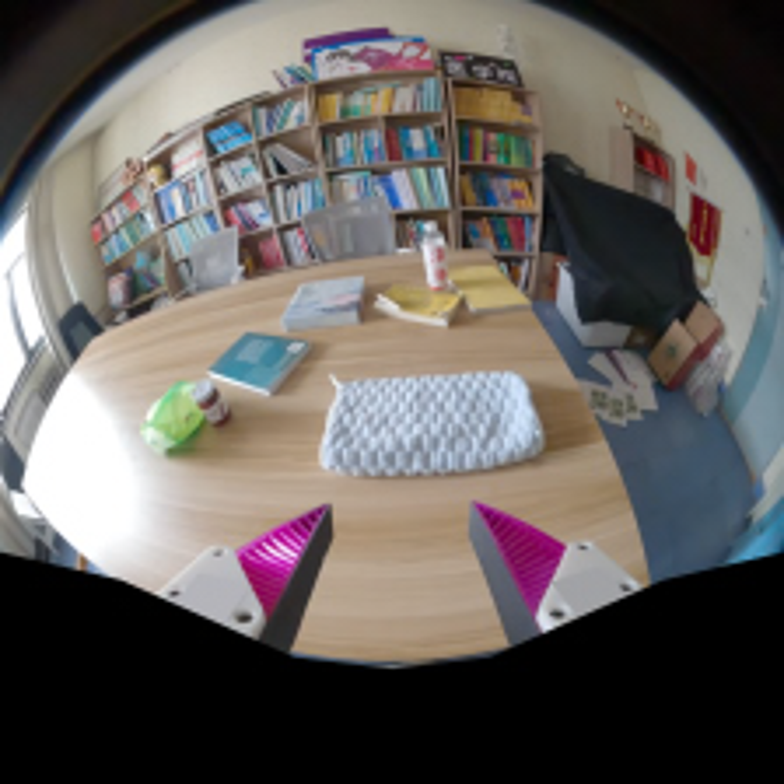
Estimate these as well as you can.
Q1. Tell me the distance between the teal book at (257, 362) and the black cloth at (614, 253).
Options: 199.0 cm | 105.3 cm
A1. 199.0 cm

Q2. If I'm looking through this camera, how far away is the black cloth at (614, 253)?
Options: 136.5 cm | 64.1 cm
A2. 136.5 cm

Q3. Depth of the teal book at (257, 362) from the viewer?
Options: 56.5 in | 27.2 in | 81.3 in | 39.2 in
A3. 27.2 in

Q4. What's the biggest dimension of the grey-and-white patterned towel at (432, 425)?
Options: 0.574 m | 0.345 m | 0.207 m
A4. 0.345 m

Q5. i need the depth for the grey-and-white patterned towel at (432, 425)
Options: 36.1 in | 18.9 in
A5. 18.9 in

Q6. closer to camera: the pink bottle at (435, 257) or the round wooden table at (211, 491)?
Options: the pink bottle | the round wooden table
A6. the round wooden table

